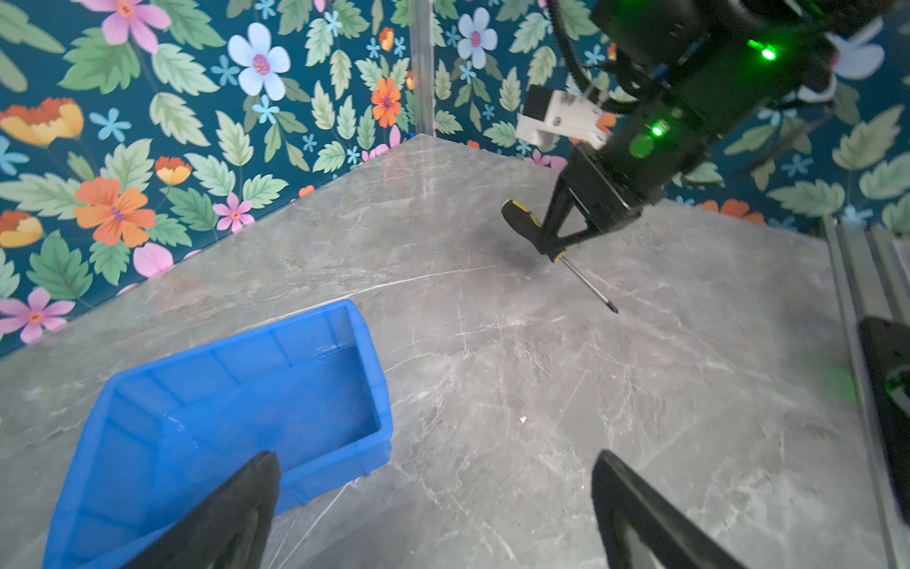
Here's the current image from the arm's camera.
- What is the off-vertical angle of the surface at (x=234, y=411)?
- About 89 degrees
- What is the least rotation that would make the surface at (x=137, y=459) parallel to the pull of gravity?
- About 5 degrees
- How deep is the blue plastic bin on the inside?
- About 57 millimeters
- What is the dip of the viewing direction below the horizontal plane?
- About 43 degrees
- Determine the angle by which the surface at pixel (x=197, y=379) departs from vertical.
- About 7 degrees
